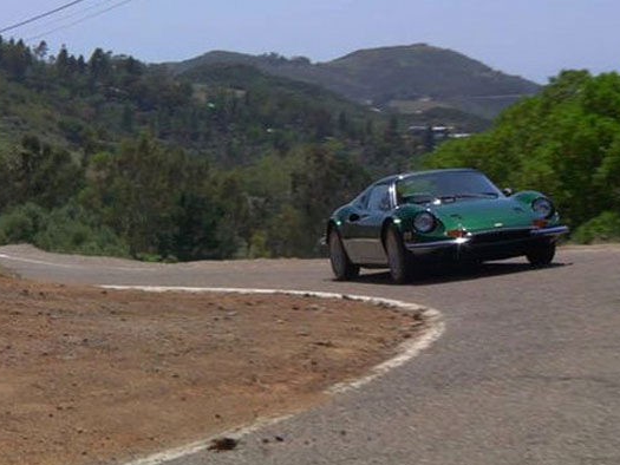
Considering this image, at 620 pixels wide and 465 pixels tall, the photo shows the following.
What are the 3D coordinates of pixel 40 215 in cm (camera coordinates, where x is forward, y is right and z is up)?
(4722, -936, 60)

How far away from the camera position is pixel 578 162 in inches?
938

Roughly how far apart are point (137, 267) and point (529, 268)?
495 inches

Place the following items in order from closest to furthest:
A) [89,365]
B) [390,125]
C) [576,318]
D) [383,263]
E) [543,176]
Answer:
1. [89,365]
2. [576,318]
3. [383,263]
4. [543,176]
5. [390,125]

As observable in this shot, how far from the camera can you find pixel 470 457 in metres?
6.99

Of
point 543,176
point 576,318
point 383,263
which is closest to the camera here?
point 576,318

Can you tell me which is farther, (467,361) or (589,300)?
(589,300)

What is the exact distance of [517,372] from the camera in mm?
9117

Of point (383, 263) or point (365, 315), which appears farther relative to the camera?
point (383, 263)

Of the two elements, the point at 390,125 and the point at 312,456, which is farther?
the point at 390,125

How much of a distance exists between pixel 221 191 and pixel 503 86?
1494 centimetres

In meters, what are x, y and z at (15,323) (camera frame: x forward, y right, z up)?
(10.08, -2.18, -0.68)

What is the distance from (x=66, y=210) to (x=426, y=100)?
22978 millimetres

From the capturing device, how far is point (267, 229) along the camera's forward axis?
59295mm

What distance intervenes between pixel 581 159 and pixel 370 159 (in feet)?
150

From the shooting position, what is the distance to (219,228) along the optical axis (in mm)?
51774

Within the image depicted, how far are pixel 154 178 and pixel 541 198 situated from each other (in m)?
44.5

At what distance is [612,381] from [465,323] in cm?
290

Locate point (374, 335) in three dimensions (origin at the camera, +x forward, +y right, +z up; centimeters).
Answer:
(1122, 54, -85)

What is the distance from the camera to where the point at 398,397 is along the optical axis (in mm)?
8459

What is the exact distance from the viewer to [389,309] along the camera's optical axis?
42.8ft

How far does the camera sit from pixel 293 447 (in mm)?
7205

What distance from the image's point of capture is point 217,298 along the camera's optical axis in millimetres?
14101
